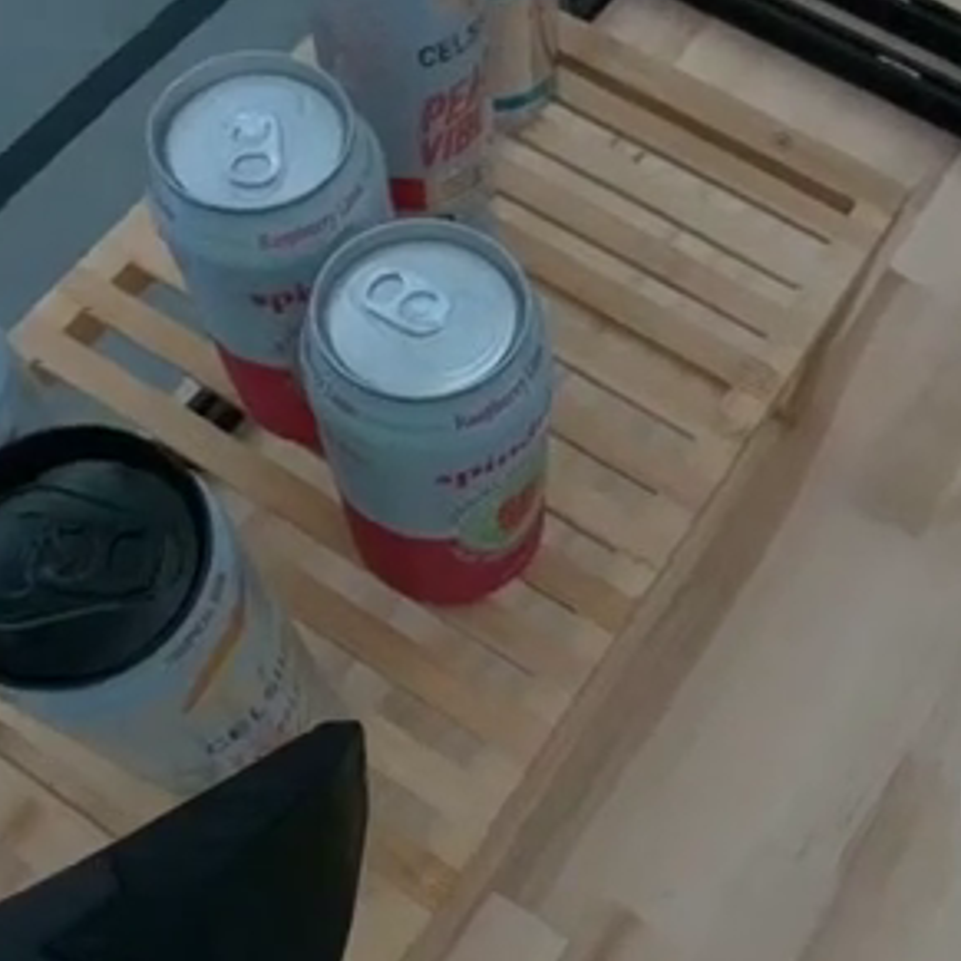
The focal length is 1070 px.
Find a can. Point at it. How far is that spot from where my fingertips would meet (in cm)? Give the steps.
Where the fingertips would meet: pixel (684, 784), depth ≈ 11.0 cm
Can: pixel (427, 361), depth ≈ 25.8 cm
Ahead = object depth - fingertip depth = 25.8 - 11.0 = 14.8 cm
Right of the fingertips ≈ -4.8 cm
Down from the fingertips ≈ -7.6 cm
Distance = √(ahead² + right² + down²) = √(14.8² + (-4.8)² + (-7.6)²) = 17.3 cm
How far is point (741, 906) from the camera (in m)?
0.49
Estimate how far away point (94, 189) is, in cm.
165.2
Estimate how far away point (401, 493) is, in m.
0.28
